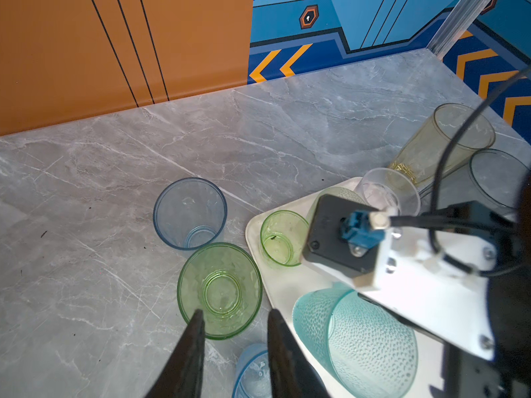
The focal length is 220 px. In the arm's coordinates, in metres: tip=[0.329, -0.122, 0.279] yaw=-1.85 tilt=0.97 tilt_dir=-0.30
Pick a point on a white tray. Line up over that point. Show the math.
White tray: pixel (288, 282)
Going straight down, the gripper lands at: (230, 325)
Offset right in the image ≈ 0.094 m
Offset up in the image ≈ 0.055 m
Image right, in the arm's axes = (cos(yaw), sin(yaw)) = (cos(-1.85), sin(-1.85)) = (-0.276, -0.961)
Image up, in the arm's axes = (-sin(yaw), cos(yaw)) = (0.961, -0.276)
Move = offset right × image right + offset up × image up = 0.094 × (-0.276, -0.961) + 0.055 × (0.961, -0.276) = (0.027, -0.106) m
Goal = tip + move = (0.329, -0.122) + (0.027, -0.106) = (0.356, -0.228) m
Distance to move = √(0.027² + (-0.106)²) = 0.109 m
Lined up before the move (within 0.02 m)? 0.109 ≥ 0.02, so no
